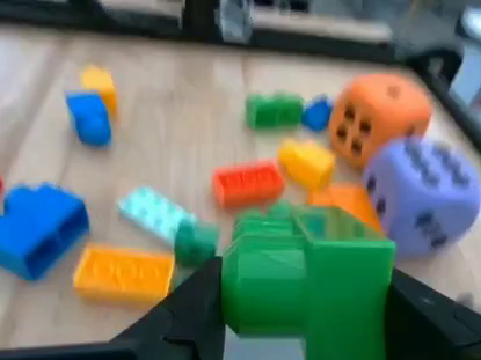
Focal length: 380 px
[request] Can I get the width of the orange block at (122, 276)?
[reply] approx. 4 cm
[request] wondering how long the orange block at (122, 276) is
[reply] approx. 6 cm
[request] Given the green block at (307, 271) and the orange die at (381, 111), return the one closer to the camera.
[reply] the green block
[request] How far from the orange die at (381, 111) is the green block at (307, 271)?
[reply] approx. 33 cm
